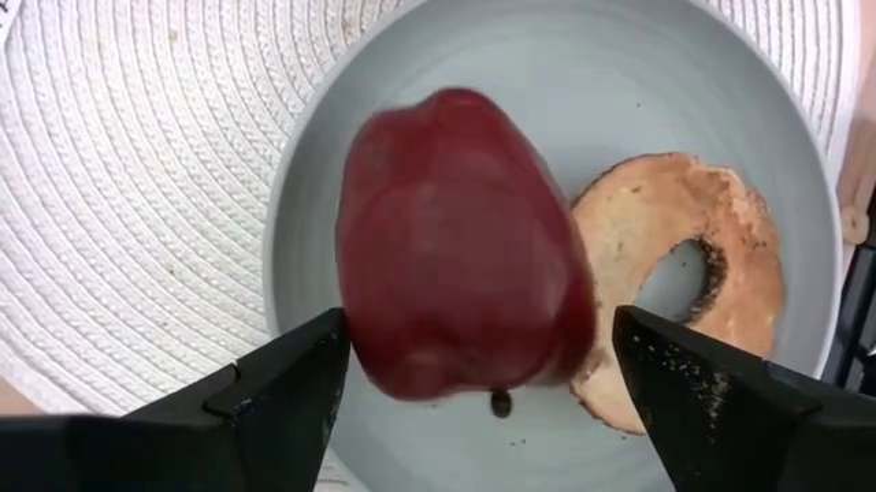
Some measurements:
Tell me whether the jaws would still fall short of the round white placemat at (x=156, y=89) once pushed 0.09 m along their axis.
no
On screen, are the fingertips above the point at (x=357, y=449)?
Yes.
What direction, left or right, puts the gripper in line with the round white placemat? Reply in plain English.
Compared with the jaws, the round white placemat is off to the left.
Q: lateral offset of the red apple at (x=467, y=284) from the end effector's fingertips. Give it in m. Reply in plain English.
Measured left/right from the fingertips, the red apple sits 0.004 m left.
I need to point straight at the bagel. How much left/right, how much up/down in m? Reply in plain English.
Getting the TCP in line with the bagel takes 0.067 m right and 0.020 m up.
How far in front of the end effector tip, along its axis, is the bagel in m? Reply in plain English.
The fingertips would draw even with the bagel after a forward move of 0.053 m.
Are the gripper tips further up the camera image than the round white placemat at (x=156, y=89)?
No.
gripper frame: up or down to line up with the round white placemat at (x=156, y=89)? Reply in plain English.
In the gripper frame, pointing straight at the round white placemat at (x=156, y=89) requires the gripper to move up.
